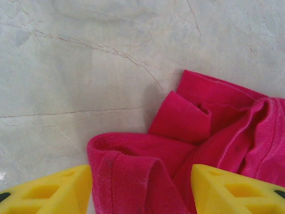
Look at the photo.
What's the z-distance of the t-shirt at pixel x=134, y=169 from the camera?
[A] 12.4 centimetres
[B] 8.4 centimetres
[C] 18.3 centimetres
B

Give the lateral move that would center the gripper on the t-shirt at pixel x=134, y=169.
0.4 centimetres to the left.

